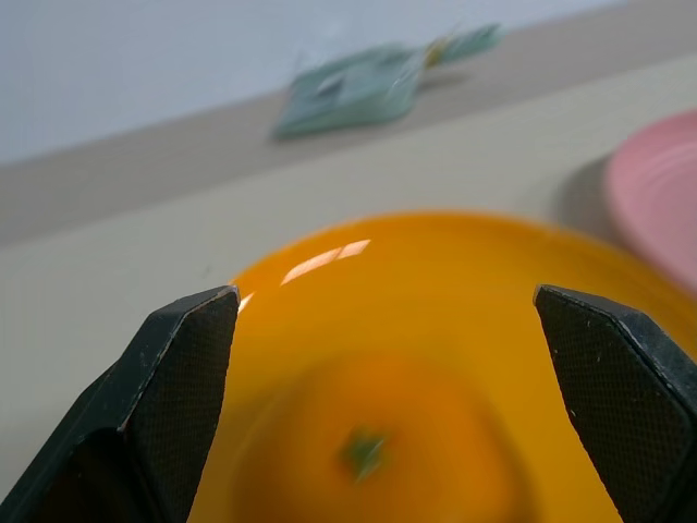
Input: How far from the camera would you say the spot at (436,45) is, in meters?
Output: 0.376 meters
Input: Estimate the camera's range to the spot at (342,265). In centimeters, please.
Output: 21.6 centimeters
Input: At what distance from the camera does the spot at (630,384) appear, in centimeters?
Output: 6.8 centimeters
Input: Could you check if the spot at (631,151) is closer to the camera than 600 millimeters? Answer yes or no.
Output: yes
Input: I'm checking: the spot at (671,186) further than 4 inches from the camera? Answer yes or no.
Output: yes
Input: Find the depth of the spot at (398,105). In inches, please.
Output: 15.2 inches
